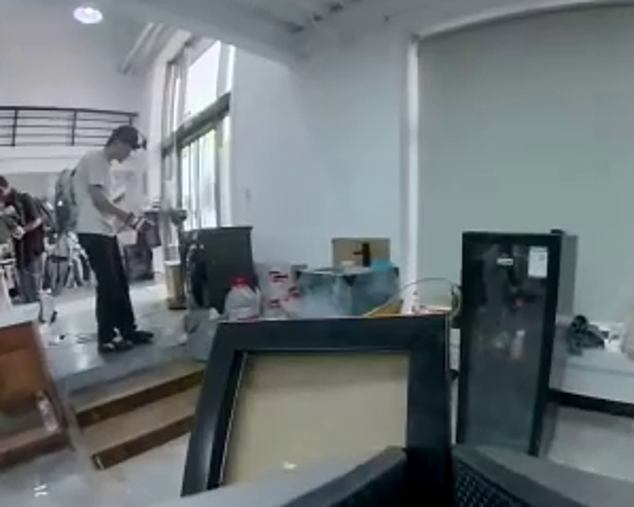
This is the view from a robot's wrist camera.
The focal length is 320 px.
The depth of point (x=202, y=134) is 5.34 m.
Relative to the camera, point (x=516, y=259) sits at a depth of 0.97 m.
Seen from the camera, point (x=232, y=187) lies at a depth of 3.97 m.
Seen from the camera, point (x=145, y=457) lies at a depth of 1.52 m.
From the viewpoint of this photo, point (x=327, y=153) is 2.74 m away.
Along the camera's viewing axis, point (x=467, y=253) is 1.13 m out.
